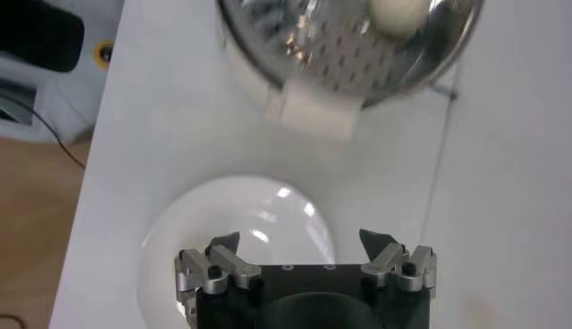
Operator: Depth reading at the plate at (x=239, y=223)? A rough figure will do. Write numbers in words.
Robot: Forty-seven centimetres
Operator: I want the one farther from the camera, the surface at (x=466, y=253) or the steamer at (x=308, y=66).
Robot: The surface at (x=466, y=253)
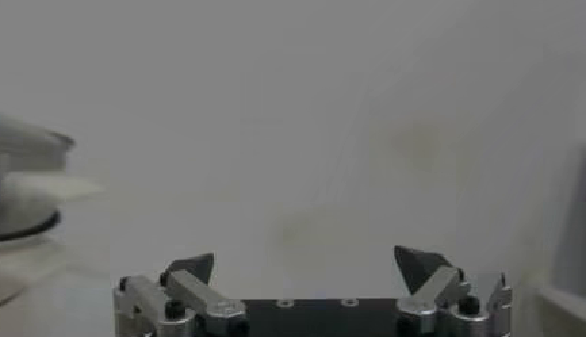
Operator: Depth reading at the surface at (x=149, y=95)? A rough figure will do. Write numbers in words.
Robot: Seventy centimetres
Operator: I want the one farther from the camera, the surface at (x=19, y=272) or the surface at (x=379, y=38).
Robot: The surface at (x=379, y=38)
